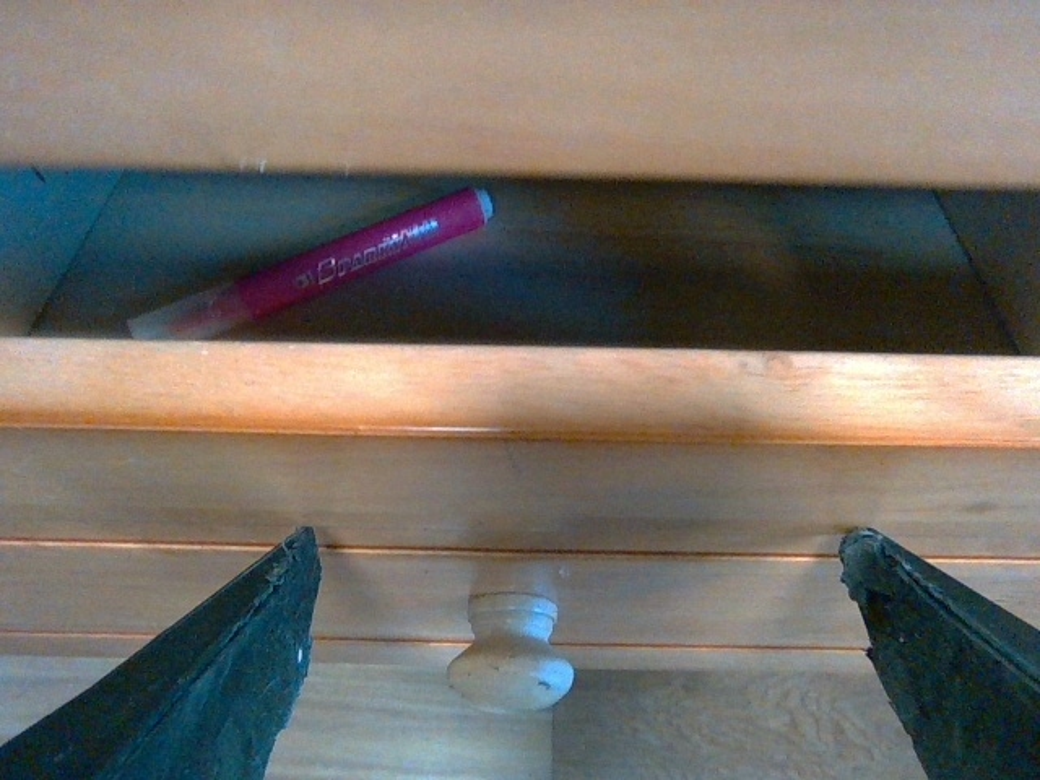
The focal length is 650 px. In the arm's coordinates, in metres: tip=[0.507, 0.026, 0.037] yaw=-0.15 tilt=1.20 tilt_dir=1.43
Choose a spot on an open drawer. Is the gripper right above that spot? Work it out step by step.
Open drawer: pixel (520, 392)
Where the gripper would land: (572, 543)
Gap right in the picture ≈ -0.008 m
Gap up in the picture ≈ 0.003 m
Picture right, in the arm's axes = (cos(yaw), sin(yaw)) = (cos(-0.15), sin(-0.15)) = (0.989, -0.149)
Picture up, in the arm's axes = (-sin(yaw), cos(yaw)) = (0.149, 0.989)
Move = gap right × picture right + gap up × picture up = -0.008 × (0.989, -0.149) + 0.003 × (0.149, 0.989) = (-0.007, 0.004) m
Goal = tip + move = (0.507, 0.026) + (-0.007, 0.004) = (0.500, 0.030) m
Distance to move = √((-0.007)² + 0.004²) = 0.008 m
Lined up (within 0.02 m)? 0.008 < 0.02, so yes
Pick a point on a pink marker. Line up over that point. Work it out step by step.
Pink marker: pixel (317, 265)
Where the gripper would land: (572, 543)
Gap right in the picture ≈ -0.077 m
Gap up in the picture ≈ 0.124 m
Picture right, in the arm's axes = (cos(yaw), sin(yaw)) = (cos(-0.15), sin(-0.15)) = (0.989, -0.149)
Picture up, in the arm's axes = (-sin(yaw), cos(yaw)) = (0.149, 0.989)
Move = gap right × picture right + gap up × picture up = -0.077 × (0.989, -0.149) + 0.124 × (0.149, 0.989) = (-0.058, 0.134) m
Goal = tip + move = (0.507, 0.026) + (-0.058, 0.134) = (0.449, 0.160) m
Distance to move = √((-0.058)² + 0.134²) = 0.146 m
Already lined up (within 0.02 m)? 0.146 ≥ 0.02, so no
